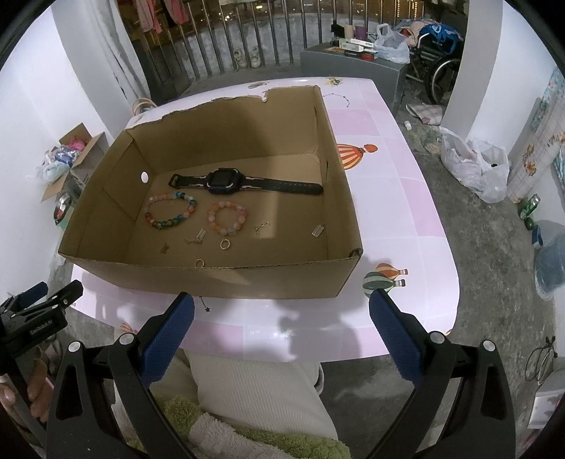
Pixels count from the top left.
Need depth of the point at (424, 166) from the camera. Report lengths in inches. 34.6 in.
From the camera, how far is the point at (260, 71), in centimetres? 165.6 cm.
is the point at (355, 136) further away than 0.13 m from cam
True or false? True.
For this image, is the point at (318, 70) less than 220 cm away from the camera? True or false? True.
